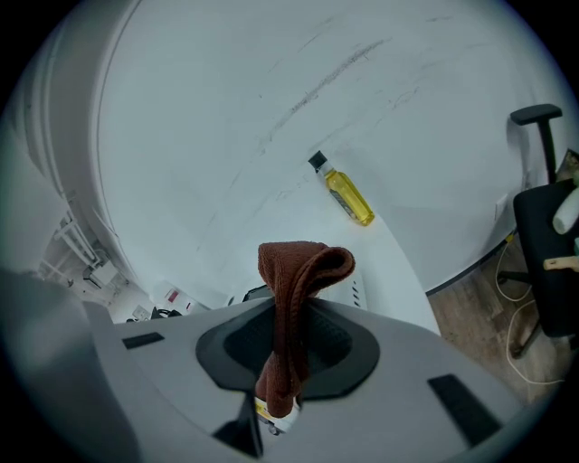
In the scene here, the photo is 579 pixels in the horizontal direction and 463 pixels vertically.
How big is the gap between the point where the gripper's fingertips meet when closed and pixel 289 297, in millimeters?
17

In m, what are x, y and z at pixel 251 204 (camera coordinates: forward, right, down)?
(0.422, -0.128, -0.085)

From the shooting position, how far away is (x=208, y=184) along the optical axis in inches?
15.85

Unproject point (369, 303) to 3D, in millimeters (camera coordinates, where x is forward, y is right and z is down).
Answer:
(189, 128, 118)

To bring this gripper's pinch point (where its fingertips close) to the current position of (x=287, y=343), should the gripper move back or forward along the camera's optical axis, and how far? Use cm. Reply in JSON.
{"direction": "back", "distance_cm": 2.3}

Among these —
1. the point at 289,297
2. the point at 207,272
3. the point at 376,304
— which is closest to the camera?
the point at 289,297

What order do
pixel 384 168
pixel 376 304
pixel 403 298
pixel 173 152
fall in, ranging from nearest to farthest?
pixel 403 298
pixel 376 304
pixel 384 168
pixel 173 152

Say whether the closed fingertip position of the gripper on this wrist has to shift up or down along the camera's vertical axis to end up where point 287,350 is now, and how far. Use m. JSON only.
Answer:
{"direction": "down", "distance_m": 0.036}

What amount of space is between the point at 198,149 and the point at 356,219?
497mm

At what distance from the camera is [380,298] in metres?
0.180

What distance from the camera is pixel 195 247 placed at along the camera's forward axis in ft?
2.042

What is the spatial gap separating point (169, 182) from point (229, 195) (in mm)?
291

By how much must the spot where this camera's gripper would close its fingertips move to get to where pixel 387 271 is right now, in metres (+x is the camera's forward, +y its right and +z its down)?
(0.094, 0.172, 0.016)

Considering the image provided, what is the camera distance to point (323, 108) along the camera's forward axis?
0.787ft

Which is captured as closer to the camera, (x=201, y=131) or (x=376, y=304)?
(x=376, y=304)

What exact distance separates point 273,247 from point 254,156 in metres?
0.317

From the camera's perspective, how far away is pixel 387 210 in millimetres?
344

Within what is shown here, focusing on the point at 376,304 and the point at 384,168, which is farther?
the point at 384,168

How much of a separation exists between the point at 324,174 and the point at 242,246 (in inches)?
16.69

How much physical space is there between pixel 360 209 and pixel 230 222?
0.431 meters

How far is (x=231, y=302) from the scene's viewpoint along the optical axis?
26.18 inches

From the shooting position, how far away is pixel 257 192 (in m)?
0.392

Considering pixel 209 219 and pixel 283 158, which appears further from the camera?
pixel 209 219

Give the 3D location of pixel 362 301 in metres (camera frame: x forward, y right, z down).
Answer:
(0.175, 0.105, 0.104)

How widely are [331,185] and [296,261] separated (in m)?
0.238

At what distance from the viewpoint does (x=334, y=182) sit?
0.913 ft

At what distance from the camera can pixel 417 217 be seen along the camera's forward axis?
328 millimetres
